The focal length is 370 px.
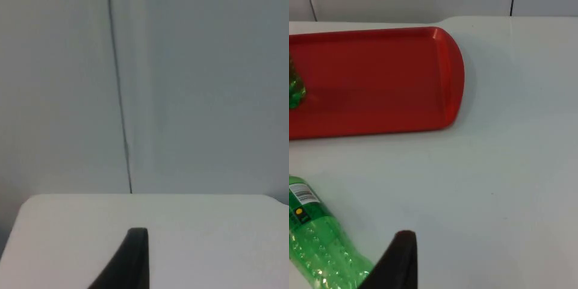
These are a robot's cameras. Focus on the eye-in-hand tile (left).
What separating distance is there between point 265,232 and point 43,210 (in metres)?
0.419

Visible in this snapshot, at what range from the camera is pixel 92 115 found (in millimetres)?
576

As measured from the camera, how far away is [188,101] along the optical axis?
54.9cm

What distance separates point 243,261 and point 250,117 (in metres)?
0.245

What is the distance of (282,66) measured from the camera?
500 millimetres

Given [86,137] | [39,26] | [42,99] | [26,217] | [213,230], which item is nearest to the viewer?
[39,26]

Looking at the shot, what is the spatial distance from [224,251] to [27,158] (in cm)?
37.8

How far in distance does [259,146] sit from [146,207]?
0.802 feet

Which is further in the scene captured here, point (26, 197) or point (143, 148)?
point (26, 197)

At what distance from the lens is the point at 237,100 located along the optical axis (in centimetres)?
54.5

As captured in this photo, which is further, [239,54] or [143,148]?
[143,148]

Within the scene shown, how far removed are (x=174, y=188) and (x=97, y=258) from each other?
0.624ft

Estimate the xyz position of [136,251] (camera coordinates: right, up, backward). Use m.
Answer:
(-0.002, -0.028, -0.096)

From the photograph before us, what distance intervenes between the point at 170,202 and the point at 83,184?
0.561ft

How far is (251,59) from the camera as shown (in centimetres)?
49.4

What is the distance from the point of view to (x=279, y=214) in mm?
683

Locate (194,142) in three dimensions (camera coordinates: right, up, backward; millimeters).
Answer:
(83, 4, -611)

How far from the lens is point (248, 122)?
1.883 feet

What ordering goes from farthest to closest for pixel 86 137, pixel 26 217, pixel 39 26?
pixel 26 217
pixel 86 137
pixel 39 26

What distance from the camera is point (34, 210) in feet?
2.370

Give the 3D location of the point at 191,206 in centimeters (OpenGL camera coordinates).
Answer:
(9.0, -12.1, -70.8)

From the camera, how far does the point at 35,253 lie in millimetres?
655

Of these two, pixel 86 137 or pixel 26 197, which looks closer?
pixel 86 137
